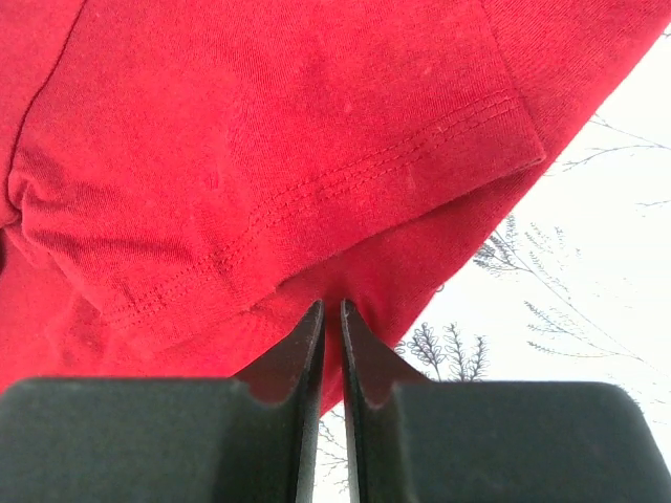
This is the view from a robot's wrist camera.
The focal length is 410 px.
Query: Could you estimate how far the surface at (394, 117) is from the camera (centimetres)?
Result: About 13.5 cm.
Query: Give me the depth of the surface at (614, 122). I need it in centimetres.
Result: I'd say 12.1 cm.
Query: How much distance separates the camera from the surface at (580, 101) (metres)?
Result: It's roughly 0.119 m from the lens.
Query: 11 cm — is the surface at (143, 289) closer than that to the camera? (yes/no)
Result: no
